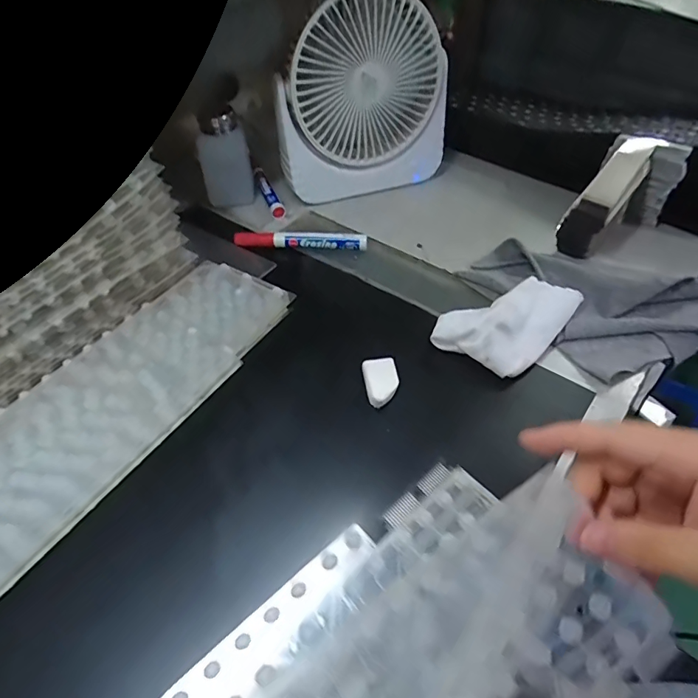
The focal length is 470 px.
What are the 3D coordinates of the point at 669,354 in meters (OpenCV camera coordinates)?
(0.272, 0.005, 0.396)

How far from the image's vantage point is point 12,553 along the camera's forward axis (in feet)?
0.930

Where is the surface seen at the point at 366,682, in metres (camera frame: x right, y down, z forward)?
(0.008, 0.163, 0.228)

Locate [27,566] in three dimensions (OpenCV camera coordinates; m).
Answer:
(-0.194, 0.131, 0.281)

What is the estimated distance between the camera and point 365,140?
1.735 ft

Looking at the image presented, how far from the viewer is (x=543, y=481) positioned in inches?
9.55

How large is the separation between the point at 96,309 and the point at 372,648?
342 mm

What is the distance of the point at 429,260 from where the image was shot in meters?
0.488

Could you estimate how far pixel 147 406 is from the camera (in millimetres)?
352

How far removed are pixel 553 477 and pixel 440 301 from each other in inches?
8.93

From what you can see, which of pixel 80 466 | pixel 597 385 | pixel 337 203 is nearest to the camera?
pixel 80 466

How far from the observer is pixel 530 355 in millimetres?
376

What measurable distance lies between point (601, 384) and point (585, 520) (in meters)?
0.162

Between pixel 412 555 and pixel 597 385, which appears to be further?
pixel 597 385

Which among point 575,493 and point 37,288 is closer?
point 575,493

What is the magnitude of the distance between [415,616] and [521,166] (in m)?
0.560

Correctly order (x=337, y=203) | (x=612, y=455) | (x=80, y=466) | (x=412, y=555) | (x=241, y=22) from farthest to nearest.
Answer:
(x=241, y=22) > (x=337, y=203) > (x=80, y=466) > (x=412, y=555) > (x=612, y=455)

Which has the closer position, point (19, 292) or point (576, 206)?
point (19, 292)

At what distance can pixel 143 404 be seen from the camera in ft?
1.161

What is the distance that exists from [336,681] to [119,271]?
34.1 centimetres

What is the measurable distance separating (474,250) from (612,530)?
331 millimetres

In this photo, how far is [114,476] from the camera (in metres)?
0.319

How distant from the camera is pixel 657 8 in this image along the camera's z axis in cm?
56.5
